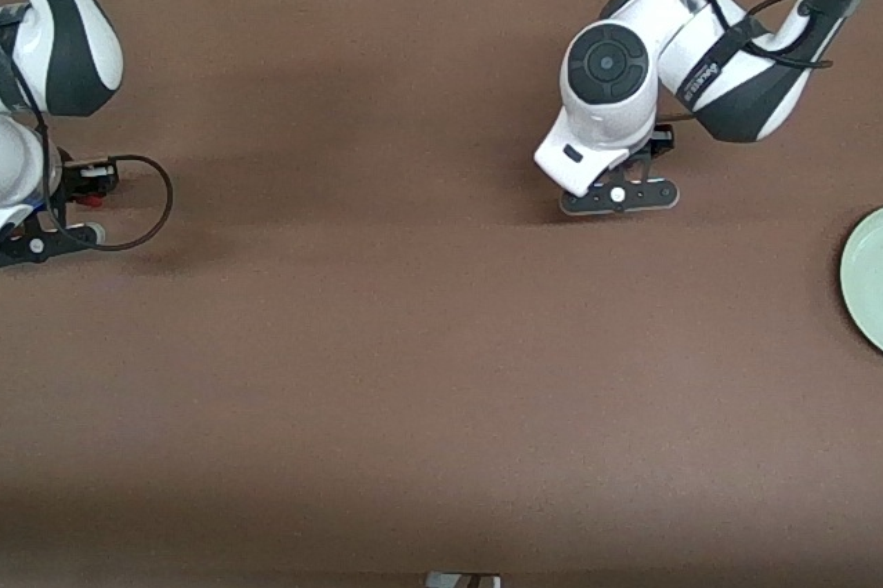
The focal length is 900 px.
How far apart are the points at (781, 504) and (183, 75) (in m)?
0.885
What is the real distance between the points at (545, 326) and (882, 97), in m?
0.524
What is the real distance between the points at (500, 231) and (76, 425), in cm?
53.3
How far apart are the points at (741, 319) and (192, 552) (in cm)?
66.7
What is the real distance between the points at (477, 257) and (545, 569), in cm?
35.3
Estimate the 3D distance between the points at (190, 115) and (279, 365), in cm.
34.4
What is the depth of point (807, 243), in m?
1.086
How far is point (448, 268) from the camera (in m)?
1.074
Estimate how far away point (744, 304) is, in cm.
106.3
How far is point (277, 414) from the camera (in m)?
1.022
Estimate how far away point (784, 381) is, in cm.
103.0
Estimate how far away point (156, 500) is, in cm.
99.2
